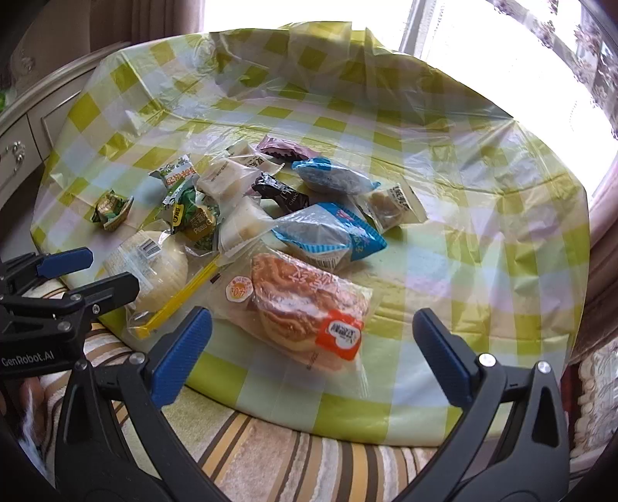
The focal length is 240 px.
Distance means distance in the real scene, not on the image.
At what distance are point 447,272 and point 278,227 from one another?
18.6 centimetres

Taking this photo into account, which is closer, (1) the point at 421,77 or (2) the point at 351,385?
(2) the point at 351,385

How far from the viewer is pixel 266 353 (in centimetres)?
16.0

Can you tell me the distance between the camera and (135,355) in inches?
2.40

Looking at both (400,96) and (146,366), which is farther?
(400,96)

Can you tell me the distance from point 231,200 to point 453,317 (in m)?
0.241

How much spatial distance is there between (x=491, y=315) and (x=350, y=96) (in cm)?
51.5

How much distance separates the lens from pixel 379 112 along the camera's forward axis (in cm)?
47.4

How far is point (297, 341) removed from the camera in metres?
0.132

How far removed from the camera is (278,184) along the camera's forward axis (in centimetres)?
22.5

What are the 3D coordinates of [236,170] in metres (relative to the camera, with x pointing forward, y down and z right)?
(0.213, -0.067, -0.073)

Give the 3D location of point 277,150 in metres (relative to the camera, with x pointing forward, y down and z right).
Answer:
(0.291, -0.117, -0.046)

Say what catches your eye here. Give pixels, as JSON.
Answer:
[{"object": "cream drawer cabinet", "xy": [23, 131]}]

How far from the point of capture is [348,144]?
365 mm

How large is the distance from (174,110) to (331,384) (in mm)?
517

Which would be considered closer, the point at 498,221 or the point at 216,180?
the point at 216,180

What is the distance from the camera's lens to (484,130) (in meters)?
0.376

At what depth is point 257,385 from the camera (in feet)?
0.471
